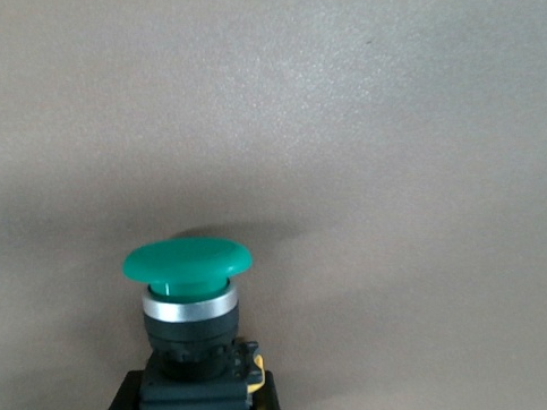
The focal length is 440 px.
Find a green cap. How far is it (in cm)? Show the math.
Location: (184, 268)
Edge pixels: (122, 269), (247, 269)
Size in pixels = 247 - 122 = 125 px
Actual size ≈ 3.7 cm
Distance from the camera = focal length * actual size / size in pixels = 440 * 3.7 / 125 = 13.0 cm
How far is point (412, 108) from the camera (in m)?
0.139
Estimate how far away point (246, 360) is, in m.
0.143
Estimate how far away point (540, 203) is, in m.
0.146
